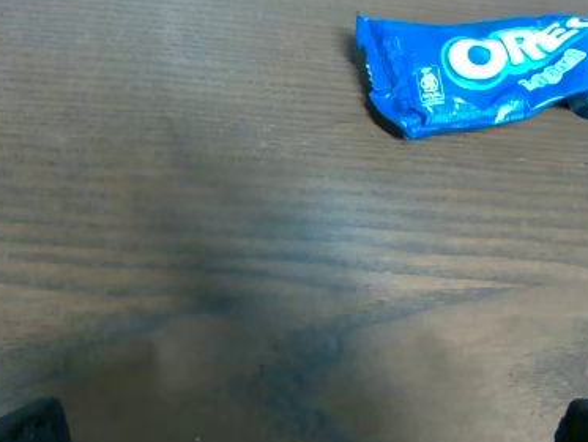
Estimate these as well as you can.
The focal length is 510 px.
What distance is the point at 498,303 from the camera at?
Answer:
0.197 m from the camera.
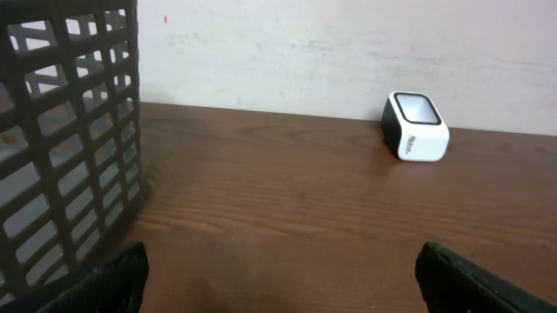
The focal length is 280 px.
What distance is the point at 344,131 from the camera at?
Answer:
0.566 m from the camera.
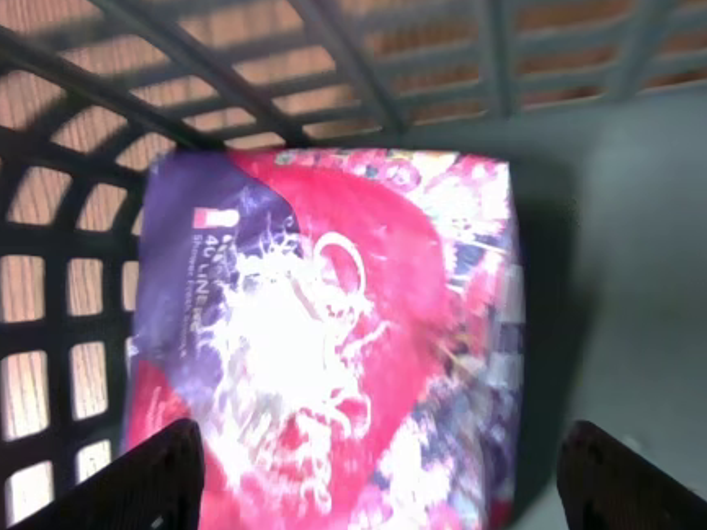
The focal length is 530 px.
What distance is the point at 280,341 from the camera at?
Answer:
0.152 m from the camera.
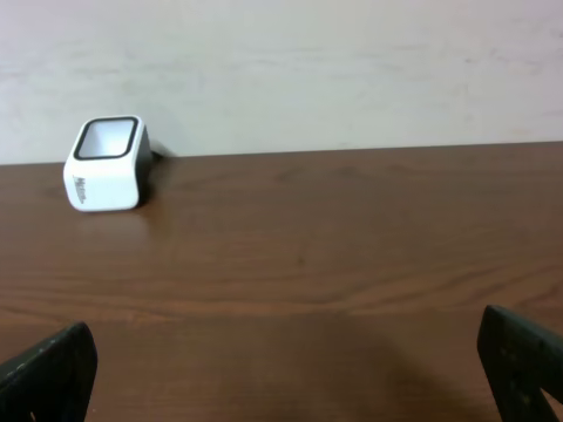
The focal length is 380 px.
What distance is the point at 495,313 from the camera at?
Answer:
0.090 m from the camera.
